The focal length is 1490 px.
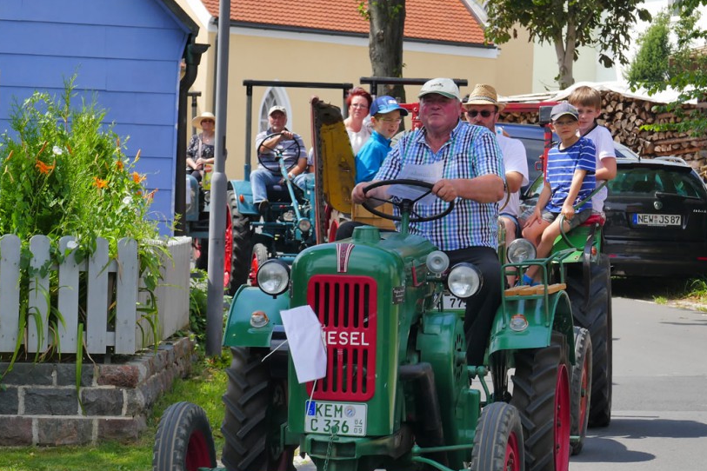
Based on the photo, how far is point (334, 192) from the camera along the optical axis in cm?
978

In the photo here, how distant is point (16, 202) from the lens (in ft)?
30.7

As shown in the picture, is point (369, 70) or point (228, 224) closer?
point (228, 224)

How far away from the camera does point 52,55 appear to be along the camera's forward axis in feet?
48.1

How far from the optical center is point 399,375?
6240mm

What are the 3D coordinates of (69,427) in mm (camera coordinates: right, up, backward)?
(-1665, -1124, -8804)

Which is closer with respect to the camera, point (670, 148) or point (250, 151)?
point (250, 151)

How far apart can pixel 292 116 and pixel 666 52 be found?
22530mm

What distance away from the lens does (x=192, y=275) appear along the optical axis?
44.5 feet

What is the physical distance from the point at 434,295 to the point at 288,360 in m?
0.87

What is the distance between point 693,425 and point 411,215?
367 centimetres

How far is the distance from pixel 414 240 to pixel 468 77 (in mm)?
33593

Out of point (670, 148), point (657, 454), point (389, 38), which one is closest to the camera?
point (657, 454)

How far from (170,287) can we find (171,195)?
434cm

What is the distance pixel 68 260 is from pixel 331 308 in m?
3.33

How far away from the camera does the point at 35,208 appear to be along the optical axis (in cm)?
944

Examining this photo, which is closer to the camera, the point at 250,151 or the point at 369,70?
the point at 250,151

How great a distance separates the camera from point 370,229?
6372 millimetres

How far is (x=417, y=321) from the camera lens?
6.63 meters

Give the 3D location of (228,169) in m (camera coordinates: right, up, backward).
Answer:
(-2.94, 1.54, -35.19)

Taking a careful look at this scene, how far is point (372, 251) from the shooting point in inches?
243

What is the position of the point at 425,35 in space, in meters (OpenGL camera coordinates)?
(1.86, 5.18, -38.55)

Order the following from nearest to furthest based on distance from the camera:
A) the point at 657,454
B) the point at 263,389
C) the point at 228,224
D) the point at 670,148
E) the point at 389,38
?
1. the point at 263,389
2. the point at 657,454
3. the point at 228,224
4. the point at 389,38
5. the point at 670,148
